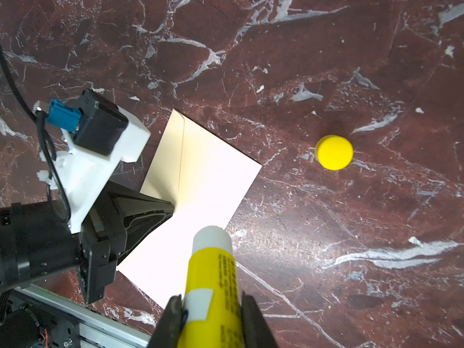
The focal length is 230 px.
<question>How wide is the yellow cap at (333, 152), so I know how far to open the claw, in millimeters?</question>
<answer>27 millimeters</answer>
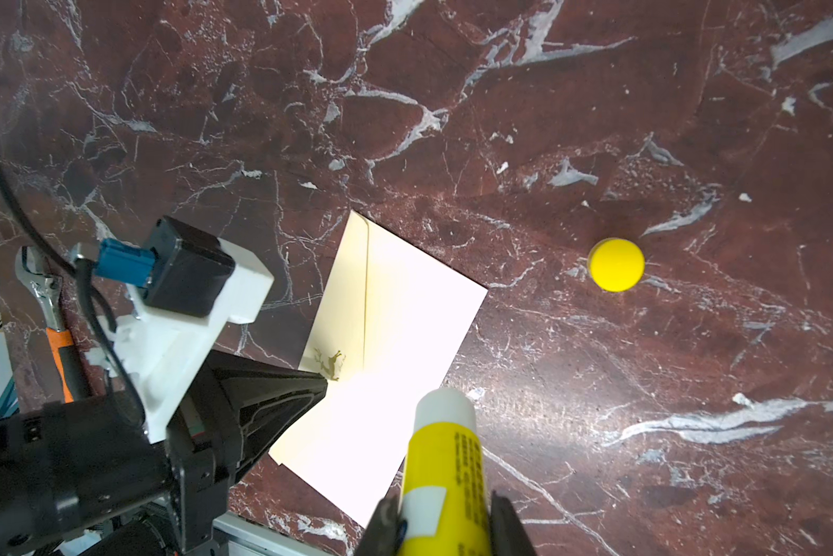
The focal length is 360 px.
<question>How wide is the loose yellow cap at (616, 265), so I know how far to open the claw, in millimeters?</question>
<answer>28 millimeters</answer>
